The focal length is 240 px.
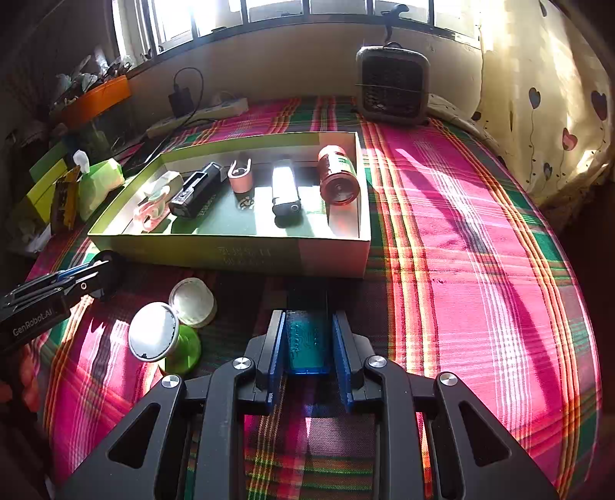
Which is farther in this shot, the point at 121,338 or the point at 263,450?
the point at 121,338

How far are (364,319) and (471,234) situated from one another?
12.0cm

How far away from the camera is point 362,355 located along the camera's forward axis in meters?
0.08

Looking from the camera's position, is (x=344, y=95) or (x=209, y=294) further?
(x=344, y=95)

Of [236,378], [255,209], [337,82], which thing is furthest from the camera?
[337,82]

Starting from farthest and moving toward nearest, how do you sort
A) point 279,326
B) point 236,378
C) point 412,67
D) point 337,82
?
1. point 337,82
2. point 412,67
3. point 279,326
4. point 236,378

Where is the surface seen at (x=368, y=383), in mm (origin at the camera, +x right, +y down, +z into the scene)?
(22, 43, 72)

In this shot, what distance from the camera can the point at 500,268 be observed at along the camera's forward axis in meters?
0.14

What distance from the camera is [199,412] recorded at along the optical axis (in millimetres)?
64

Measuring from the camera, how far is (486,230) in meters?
0.16

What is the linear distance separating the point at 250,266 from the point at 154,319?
0.07 metres

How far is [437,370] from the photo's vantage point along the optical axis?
10.2cm

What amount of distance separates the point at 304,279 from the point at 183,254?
84mm

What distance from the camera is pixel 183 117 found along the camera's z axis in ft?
1.34

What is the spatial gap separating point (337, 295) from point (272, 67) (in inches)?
21.10

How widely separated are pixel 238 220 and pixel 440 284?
158 mm

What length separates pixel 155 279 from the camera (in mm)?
157

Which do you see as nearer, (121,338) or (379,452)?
(379,452)

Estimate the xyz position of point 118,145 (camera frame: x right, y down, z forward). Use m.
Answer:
(-0.529, -0.318, 0.455)

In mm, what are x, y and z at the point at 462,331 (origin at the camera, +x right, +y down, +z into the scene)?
(93, 44, 113)

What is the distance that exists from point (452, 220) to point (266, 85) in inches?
20.04

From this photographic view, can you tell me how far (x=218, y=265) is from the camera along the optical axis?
0.15 m

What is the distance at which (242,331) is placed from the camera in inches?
5.05
